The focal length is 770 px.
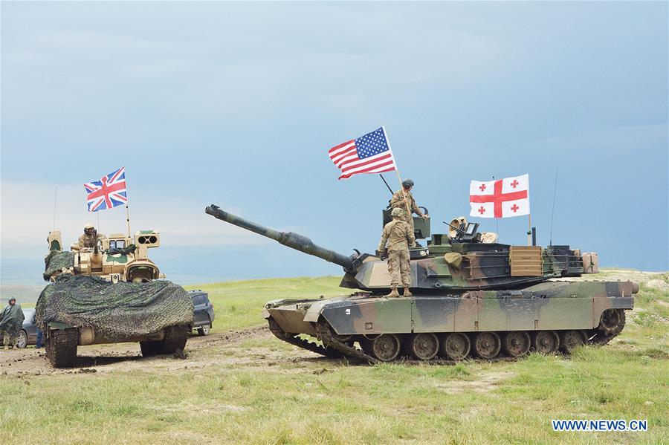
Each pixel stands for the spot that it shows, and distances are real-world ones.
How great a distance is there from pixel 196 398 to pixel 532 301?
8505 mm

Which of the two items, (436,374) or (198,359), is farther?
(198,359)

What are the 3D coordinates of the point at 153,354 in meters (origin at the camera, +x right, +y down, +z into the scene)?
(-4.42, 3.23, 18.83)

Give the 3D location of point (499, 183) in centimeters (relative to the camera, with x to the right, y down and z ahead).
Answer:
(407, -96, 1906)

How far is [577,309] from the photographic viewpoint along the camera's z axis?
17344 mm

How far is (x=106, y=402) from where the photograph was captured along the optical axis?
1070 centimetres

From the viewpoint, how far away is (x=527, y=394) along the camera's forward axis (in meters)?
11.9

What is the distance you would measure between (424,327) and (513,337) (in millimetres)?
2516

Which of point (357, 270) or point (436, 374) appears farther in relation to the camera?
point (357, 270)

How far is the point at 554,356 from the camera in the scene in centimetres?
1662

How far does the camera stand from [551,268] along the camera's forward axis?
1831 cm

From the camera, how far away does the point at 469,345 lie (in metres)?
16.6

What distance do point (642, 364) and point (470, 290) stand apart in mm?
3822

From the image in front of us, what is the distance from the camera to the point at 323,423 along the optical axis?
9.02 metres

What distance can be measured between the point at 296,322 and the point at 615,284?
299 inches

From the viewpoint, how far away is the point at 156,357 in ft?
59.3

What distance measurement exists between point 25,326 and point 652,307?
21802 millimetres

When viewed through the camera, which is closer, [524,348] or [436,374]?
[436,374]

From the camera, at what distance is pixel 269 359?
57.3ft

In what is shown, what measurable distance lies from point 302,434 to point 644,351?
39.5ft

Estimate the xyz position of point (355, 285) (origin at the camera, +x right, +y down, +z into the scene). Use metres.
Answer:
(0.48, 1.43, 17.44)
